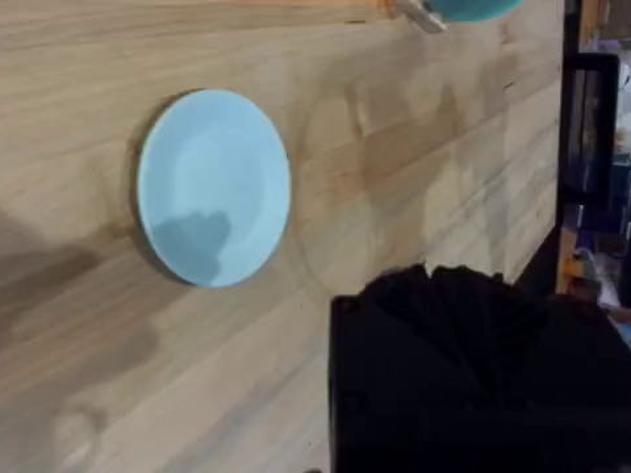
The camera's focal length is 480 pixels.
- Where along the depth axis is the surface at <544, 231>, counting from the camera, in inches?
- 39.0 in
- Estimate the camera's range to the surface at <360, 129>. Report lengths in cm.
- 40.8 cm
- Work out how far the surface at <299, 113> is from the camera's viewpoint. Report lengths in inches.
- 13.5 in
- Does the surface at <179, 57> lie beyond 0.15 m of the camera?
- yes
